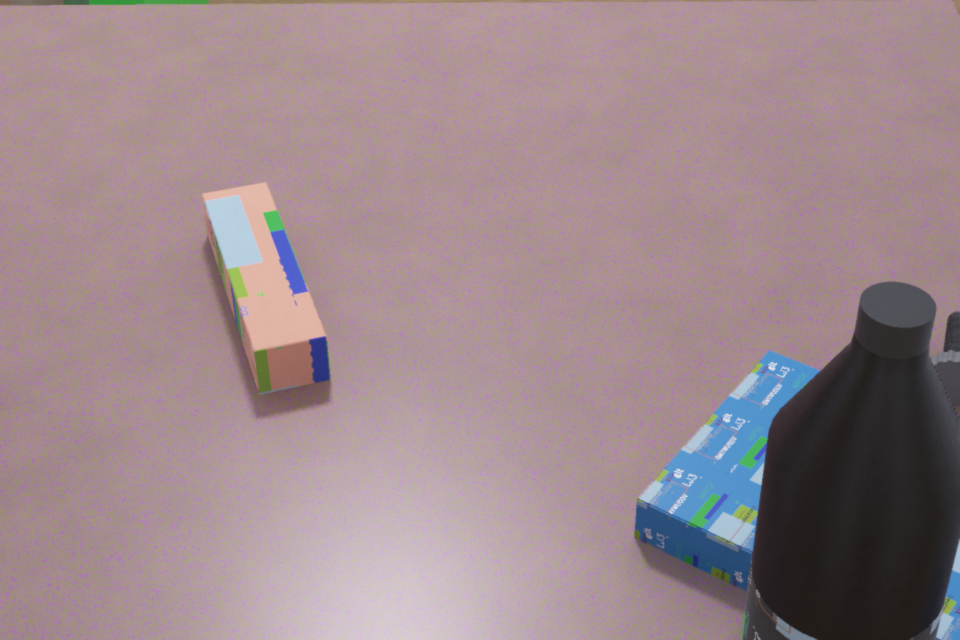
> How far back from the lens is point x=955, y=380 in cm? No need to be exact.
106
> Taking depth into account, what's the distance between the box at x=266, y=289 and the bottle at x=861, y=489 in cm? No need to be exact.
55
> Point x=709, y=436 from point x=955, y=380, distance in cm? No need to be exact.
18
